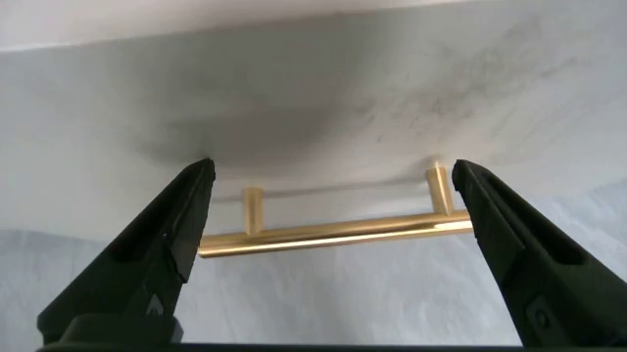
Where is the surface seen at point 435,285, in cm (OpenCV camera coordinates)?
(8.8, 7.9, 22.8)

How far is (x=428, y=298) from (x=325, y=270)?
0.075m

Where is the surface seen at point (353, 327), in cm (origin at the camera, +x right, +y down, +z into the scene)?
(2.8, 10.5, 22.1)

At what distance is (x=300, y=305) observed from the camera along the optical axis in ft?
0.751

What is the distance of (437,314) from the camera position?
219mm

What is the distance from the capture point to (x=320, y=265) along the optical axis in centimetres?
23.8

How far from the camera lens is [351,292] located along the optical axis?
0.230 meters

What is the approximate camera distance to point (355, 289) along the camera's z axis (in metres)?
0.230

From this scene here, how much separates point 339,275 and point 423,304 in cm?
6.2

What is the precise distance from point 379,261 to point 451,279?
0.051 meters

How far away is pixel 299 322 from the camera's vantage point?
0.225 metres

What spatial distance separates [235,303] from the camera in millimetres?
231

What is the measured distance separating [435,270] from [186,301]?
18.2 cm

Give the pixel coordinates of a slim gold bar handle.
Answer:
(337, 233)

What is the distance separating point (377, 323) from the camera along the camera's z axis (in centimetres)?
22.1
